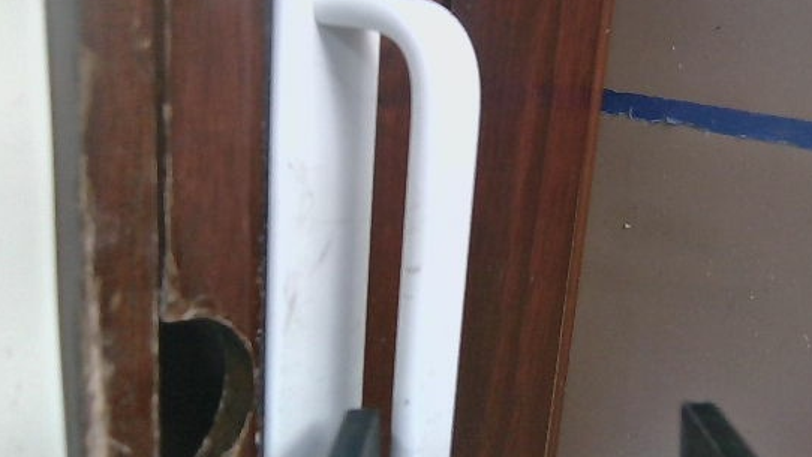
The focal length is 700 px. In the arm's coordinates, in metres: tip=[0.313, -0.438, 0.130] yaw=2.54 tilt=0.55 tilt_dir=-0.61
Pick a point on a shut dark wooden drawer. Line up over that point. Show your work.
Shut dark wooden drawer: at (517, 122)
Going straight down, the gripper lands at: (684, 298)
Gap right in the picture ≈ -0.033 m
Gap up in the picture ≈ 0.072 m
Picture right, in the arm's axes = (cos(yaw), sin(yaw)) = (cos(2.54), sin(2.54)) = (-0.824, 0.566)
Picture up, in the arm's axes = (-sin(yaw), cos(yaw)) = (-0.566, -0.824)
Move = gap right · picture right + gap up · picture up = -0.033 · (-0.824, 0.566) + 0.072 · (-0.566, -0.824) = (-0.014, -0.078) m
Goal = tip + move = (0.313, -0.438) + (-0.014, -0.078) = (0.299, -0.516) m
Distance to move = √((-0.014)² + (-0.078)²) = 0.079 m
Lined up before moving (within 0.02 m)? 0.079 ≥ 0.02, so no
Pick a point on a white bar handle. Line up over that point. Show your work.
White bar handle: at (435, 273)
Going straight down, the gripper lands at: (684, 298)
Gap right in the picture ≈ -0.003 m
Gap up in the picture ≈ 0.044 m
Picture right, in the arm's axes = (cos(yaw), sin(yaw)) = (cos(2.54), sin(2.54)) = (-0.824, 0.566)
Picture up, in the arm's axes = (-sin(yaw), cos(yaw)) = (-0.566, -0.824)
Move = gap right · picture right + gap up · picture up = -0.003 · (-0.824, 0.566) + 0.044 · (-0.566, -0.824) = (-0.022, -0.038) m
Goal = tip + move = (0.313, -0.438) + (-0.022, -0.038) = (0.291, -0.476) m
Distance to move = √((-0.022)² + (-0.038)²) = 0.044 m
Lined up before moving (within 0.02 m)? 0.044 ≥ 0.02, so no
